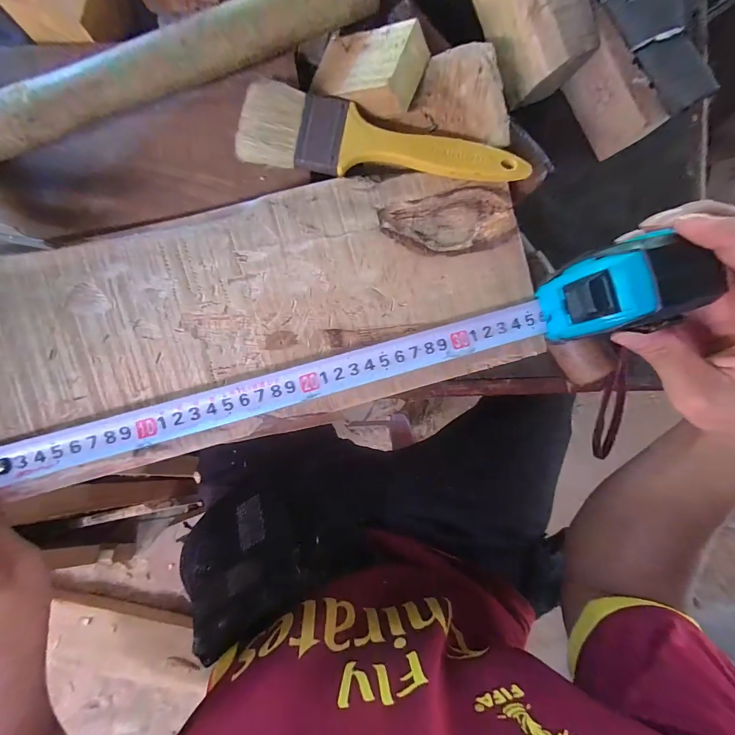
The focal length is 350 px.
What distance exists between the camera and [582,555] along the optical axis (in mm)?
324

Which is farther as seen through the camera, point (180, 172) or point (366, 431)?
point (366, 431)

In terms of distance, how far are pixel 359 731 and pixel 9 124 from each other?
382 mm

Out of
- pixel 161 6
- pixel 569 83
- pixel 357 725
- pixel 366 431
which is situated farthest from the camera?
pixel 366 431

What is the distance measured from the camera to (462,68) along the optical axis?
21.6cm

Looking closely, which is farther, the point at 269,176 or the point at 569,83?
the point at 569,83

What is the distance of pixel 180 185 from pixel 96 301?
0.288ft

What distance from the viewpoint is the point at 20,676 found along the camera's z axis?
0.217 m

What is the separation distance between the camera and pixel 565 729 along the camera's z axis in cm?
19.4

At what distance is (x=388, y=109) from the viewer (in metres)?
0.216

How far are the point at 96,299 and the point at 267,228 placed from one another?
10.9 cm

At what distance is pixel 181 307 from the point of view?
214 mm

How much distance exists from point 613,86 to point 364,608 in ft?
1.404

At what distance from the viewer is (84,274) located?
0.211 metres

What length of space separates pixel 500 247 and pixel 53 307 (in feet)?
0.901

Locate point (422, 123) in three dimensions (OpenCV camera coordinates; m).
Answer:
(0.035, -0.157, 0.227)

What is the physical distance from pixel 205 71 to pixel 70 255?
13.4 centimetres

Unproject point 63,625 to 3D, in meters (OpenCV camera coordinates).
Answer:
(-0.686, 0.583, 0.800)

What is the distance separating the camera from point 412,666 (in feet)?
0.748

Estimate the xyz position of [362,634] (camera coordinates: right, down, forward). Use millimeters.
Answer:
(-4, 202, 269)

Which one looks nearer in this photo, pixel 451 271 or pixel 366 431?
pixel 451 271

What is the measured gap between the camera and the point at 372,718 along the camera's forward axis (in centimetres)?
20.2

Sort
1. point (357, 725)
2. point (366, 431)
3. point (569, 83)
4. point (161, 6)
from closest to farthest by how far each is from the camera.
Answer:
point (357, 725) < point (161, 6) < point (569, 83) < point (366, 431)
